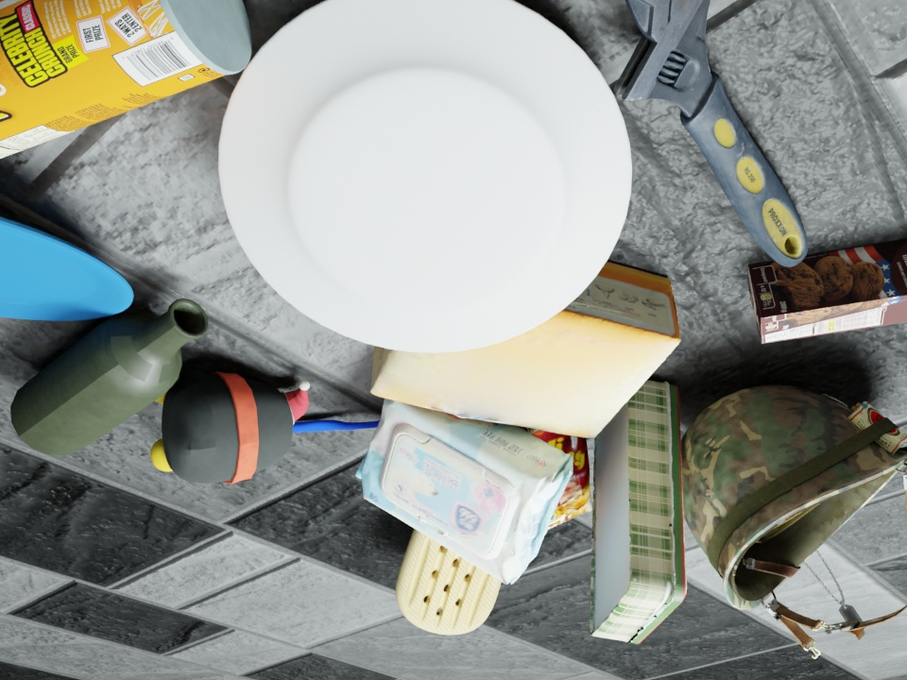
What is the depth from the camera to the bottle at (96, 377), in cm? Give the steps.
Opposite edges: (19, 438), (202, 311)
Real span across the view ≈ 17.6 cm
Span in pixels = √((202 − 19)² + (438 − 311)²) = 223 px
Focal length ≈ 870 px
Distance from the camera = focal length × real span / span in pixels = 870 × 17.6 / 223 = 68.7 cm
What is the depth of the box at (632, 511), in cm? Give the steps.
Opposite edges: (646, 382), (641, 642)
Real span across the view ≈ 22.2 cm
Span in pixels = √((646 − 641)² + (642 − 382)²) = 260 px
Distance from the camera = focal length × real span / span in pixels = 870 × 22.2 / 260 = 74.3 cm
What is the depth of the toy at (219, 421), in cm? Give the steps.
Opposite edges: (161, 409), (307, 409)
Real span across the view ≈ 12.3 cm
Span in pixels = 307 − 161 = 146 px
Distance from the camera = focal length × real span / span in pixels = 870 × 12.3 / 146 = 73.3 cm
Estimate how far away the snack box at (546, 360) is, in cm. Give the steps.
Opposite edges: (371, 393), (670, 282)
Real span across the view ≈ 24.1 cm
Span in pixels = √((670 − 371)² + (393 − 282)²) = 319 px
Distance from the camera = focal length × real span / span in pixels = 870 × 24.1 / 319 = 65.7 cm
